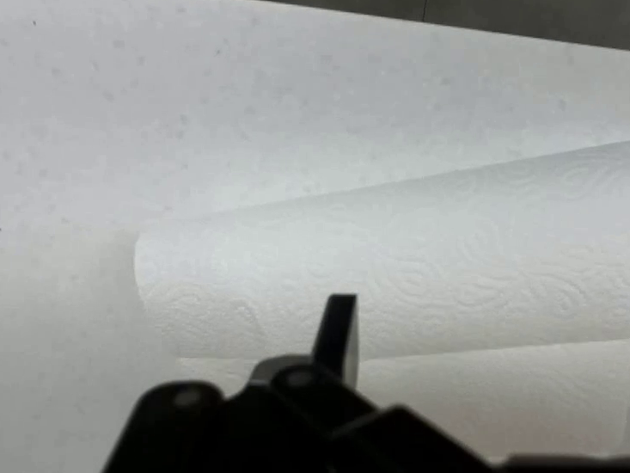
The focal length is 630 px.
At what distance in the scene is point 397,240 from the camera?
1.047ft

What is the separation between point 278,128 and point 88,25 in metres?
0.10

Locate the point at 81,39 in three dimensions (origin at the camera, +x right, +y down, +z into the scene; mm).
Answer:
(-109, -93, 323)

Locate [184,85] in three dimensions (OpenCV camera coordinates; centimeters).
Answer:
(-6.1, -7.3, 32.0)

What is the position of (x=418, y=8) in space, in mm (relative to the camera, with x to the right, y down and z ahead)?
(191, -420, 1156)

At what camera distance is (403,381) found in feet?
1.13

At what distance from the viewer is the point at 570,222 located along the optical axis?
0.30 metres

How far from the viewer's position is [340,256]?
1.062ft

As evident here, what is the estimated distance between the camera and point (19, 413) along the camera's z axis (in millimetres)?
400

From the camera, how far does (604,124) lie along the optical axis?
11.32 inches

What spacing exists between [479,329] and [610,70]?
0.14m

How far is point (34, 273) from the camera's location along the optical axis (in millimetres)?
368

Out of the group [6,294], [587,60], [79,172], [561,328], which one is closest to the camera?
[587,60]

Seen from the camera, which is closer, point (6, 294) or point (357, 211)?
point (357, 211)

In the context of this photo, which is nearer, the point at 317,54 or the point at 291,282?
the point at 317,54

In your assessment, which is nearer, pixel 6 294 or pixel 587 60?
pixel 587 60

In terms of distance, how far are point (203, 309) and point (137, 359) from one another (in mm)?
57

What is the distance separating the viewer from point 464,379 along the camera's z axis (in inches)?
13.18

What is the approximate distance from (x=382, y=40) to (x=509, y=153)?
0.266ft

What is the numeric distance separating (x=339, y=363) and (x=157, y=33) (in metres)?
0.24

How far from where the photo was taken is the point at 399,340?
33.2cm

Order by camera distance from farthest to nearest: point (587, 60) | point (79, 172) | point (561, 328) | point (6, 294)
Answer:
point (6, 294)
point (79, 172)
point (561, 328)
point (587, 60)

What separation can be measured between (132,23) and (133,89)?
0.03m
